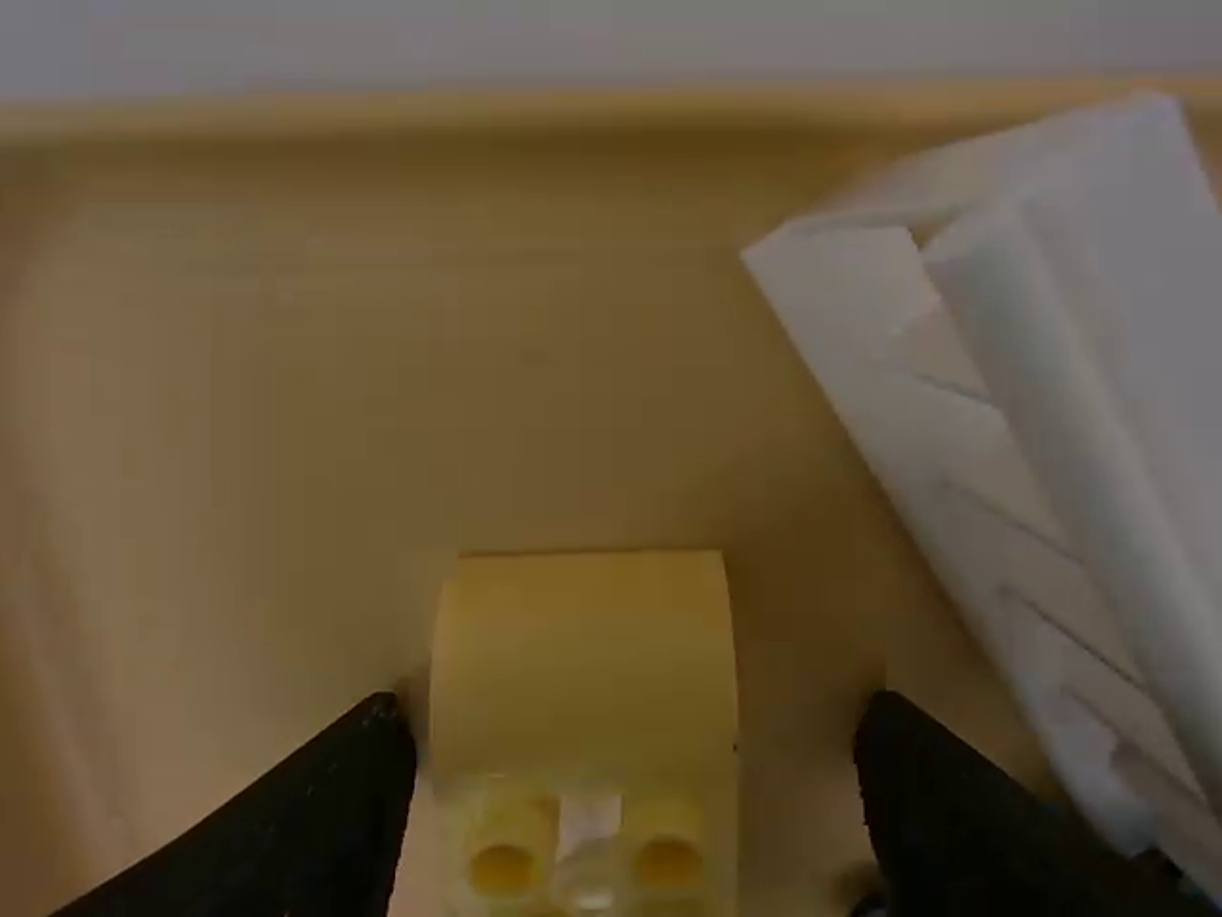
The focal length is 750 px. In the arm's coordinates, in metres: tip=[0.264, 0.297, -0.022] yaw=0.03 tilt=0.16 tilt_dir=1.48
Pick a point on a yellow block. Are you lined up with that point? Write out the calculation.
Yellow block: at (583, 660)
Spot straight below the gripper: (631, 736)
Gap right in the image ≈ -0.005 m
Gap up in the image ≈ 0.018 m
Image right, in the arm's axes = (cos(yaw), sin(yaw)) = (cos(0.03), sin(0.03)) = (1.000, 0.030)
Image up, in the arm's axes = (-sin(yaw), cos(yaw)) = (-0.030, 1.000)
Move = gap right × image right + gap up × image up = -0.005 × (1.000, 0.030) + 0.018 × (-0.030, 1.000) = (-0.006, 0.018) m
Goal = tip + move = (0.264, 0.297) + (-0.006, 0.018) = (0.258, 0.315) m
Distance to move = √((-0.006)² + 0.018²) = 0.019 m
Lined up (within 0.02 m)? 0.019 < 0.02, so yes
